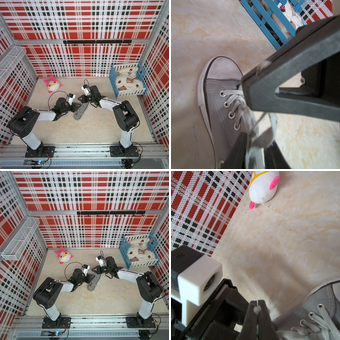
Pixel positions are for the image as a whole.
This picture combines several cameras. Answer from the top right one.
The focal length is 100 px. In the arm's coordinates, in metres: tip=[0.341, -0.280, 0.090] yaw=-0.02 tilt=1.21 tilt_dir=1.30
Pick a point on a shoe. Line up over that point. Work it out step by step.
Shoe: at (220, 105)
Spot straight below the gripper: (254, 137)
Offset right in the picture ~ -0.033 m
Offset up in the picture ~ 0.037 m
Picture right, in the arm's axes = (cos(yaw), sin(yaw)) = (cos(-0.02), sin(-0.02)) = (1.000, -0.020)
Picture up, in the arm's axes = (-sin(yaw), cos(yaw)) = (0.020, 1.000)
Move = offset right * picture right + offset up * picture up = -0.033 * (1.000, -0.020) + 0.037 * (0.020, 1.000) = (-0.032, 0.038) m
Target = tip + move = (0.341, -0.280) + (-0.032, 0.038) = (0.309, -0.242) m
Length of the move = sqrt((-0.032)**2 + 0.038**2) = 0.050 m
Lined up before moving (within 0.02 m)? 0.050 >= 0.02, so no
